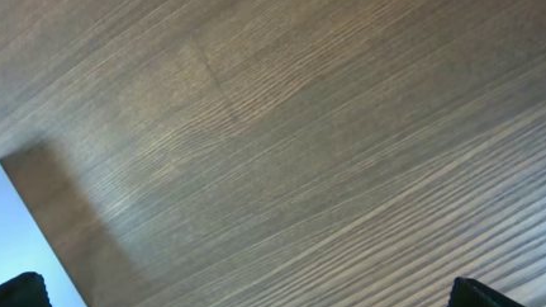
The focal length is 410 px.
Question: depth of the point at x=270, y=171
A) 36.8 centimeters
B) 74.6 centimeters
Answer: A

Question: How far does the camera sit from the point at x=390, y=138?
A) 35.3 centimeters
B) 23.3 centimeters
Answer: A

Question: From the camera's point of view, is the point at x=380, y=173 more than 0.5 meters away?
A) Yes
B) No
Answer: B

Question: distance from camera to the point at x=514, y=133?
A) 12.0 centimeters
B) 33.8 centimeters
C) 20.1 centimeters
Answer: B

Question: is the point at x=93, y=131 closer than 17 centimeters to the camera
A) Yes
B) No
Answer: B

